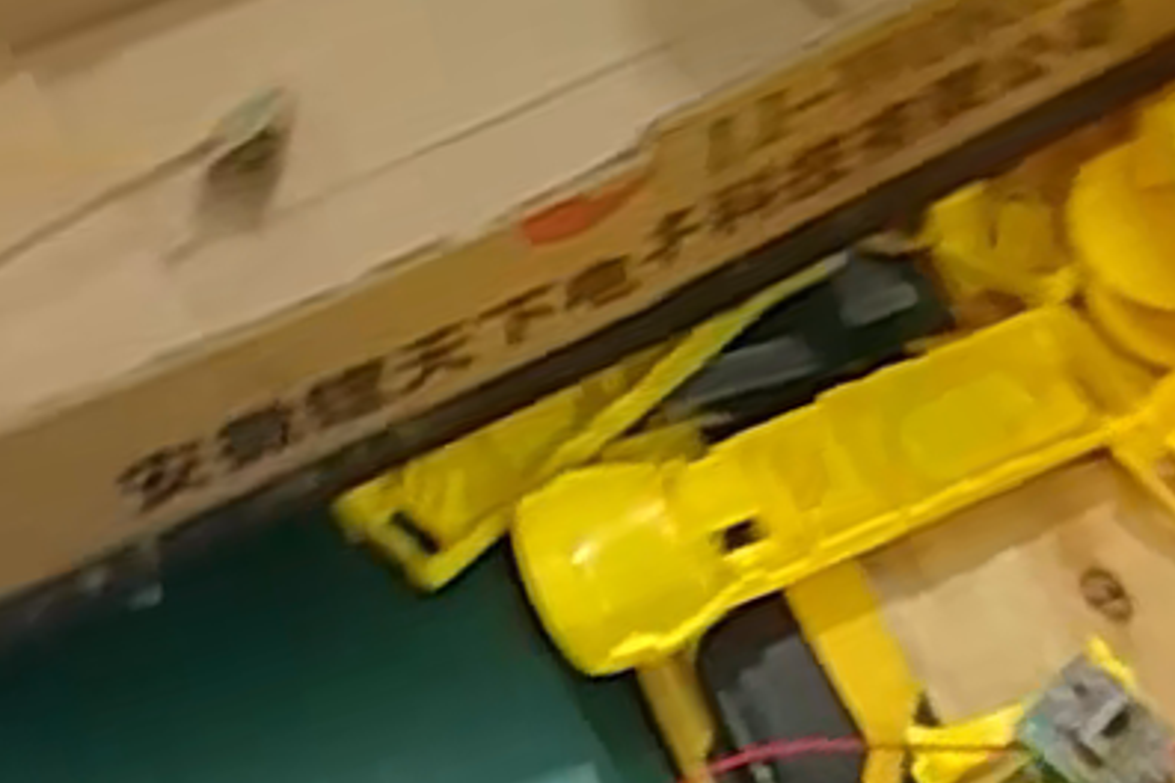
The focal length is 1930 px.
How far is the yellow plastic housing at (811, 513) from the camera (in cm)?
49.1
